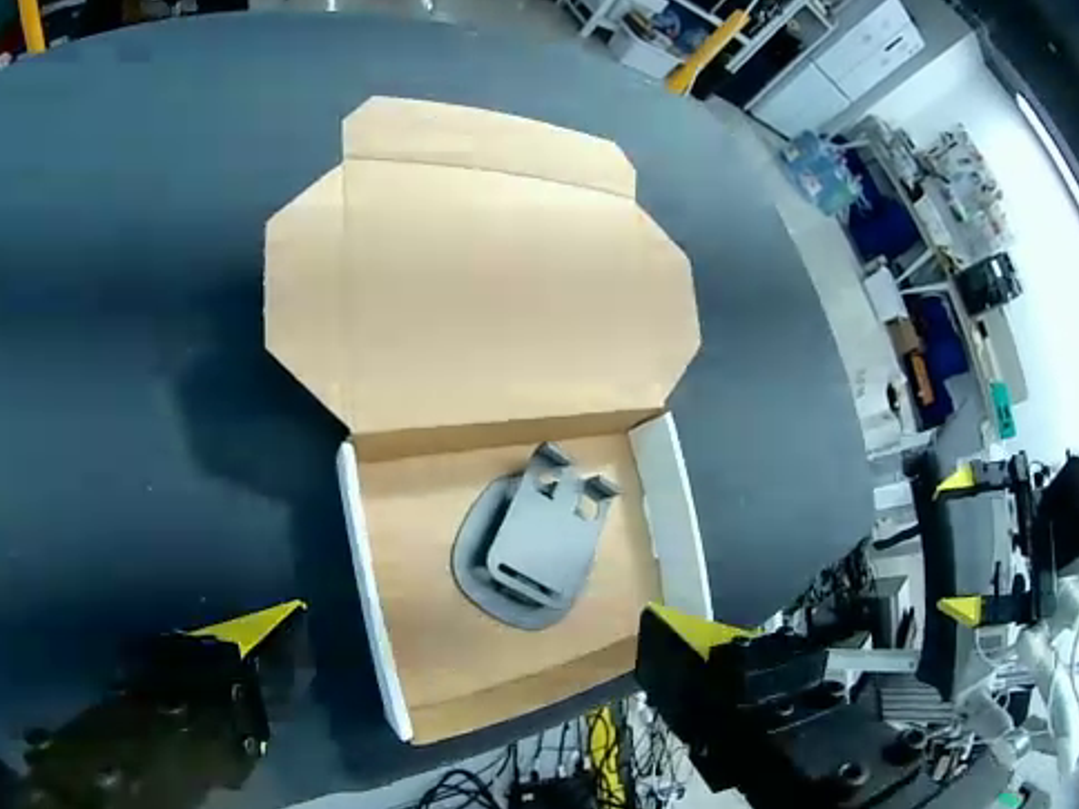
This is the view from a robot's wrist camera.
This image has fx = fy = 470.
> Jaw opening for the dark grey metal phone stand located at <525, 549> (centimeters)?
About 7.4 centimeters, judging by the image.
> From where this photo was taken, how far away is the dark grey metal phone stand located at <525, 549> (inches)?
Somewhere near 9.5 inches.
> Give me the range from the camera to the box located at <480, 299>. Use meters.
The box located at <480, 299> sits about 0.225 meters away.
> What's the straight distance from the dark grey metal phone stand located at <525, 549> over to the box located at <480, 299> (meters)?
The distance is about 0.129 meters.
